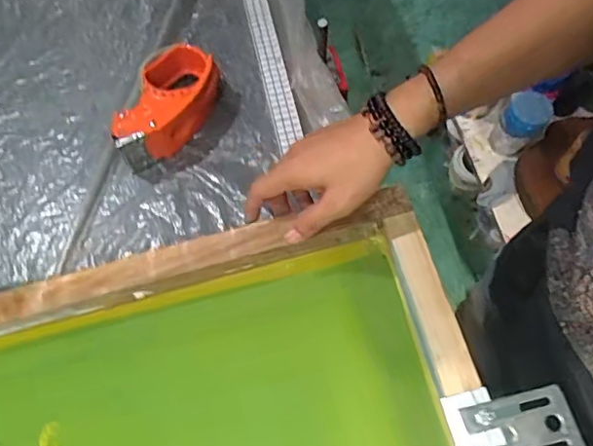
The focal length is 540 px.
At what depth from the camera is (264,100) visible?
68.3 centimetres

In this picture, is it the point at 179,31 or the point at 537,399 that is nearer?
the point at 537,399

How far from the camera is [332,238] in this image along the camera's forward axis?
1.680ft

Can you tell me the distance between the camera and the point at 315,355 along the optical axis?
0.490 metres

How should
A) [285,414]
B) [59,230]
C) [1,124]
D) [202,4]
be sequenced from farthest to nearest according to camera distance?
[202,4], [1,124], [59,230], [285,414]

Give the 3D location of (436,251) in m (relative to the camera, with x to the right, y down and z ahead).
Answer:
(0.372, 0.076, 1.443)

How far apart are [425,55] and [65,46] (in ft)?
4.876

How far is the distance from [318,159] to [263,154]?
0.190 m

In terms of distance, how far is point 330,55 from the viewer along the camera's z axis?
715mm

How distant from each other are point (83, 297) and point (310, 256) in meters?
0.220

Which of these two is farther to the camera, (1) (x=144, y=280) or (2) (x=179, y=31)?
(2) (x=179, y=31)

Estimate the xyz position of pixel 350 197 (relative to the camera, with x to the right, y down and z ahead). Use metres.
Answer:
(0.044, -0.022, 0.450)

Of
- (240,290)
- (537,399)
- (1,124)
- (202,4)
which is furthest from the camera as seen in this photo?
(202,4)

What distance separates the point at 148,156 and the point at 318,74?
0.777 ft

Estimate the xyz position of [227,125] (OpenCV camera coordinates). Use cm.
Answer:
(-8.6, -12.2, 66.9)

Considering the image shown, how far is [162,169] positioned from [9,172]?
19.1 centimetres

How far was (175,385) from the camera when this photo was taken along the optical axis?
493 millimetres

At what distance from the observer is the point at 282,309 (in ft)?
1.680

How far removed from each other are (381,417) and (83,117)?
0.513 metres

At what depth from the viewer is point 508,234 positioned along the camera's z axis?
1.302 m

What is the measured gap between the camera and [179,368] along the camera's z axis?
0.501 m

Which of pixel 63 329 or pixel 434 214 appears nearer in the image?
pixel 63 329

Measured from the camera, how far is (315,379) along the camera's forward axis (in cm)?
48.4
